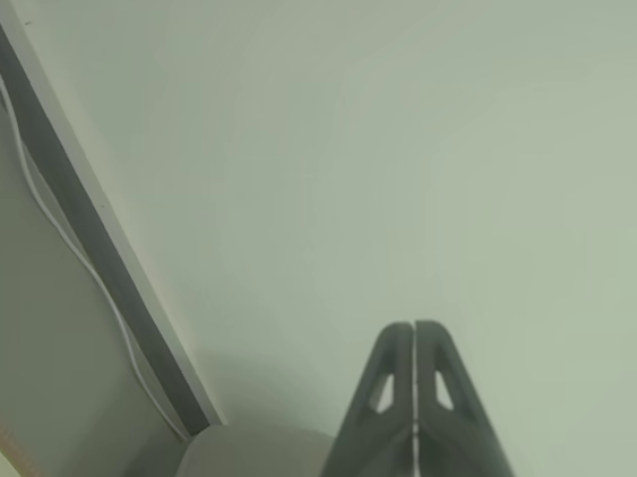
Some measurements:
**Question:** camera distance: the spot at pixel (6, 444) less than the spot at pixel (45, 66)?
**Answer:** yes

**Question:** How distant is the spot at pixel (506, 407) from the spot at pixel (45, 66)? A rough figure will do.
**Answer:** ~714 millimeters

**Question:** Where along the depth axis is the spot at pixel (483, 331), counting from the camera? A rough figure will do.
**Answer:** ~707 millimeters

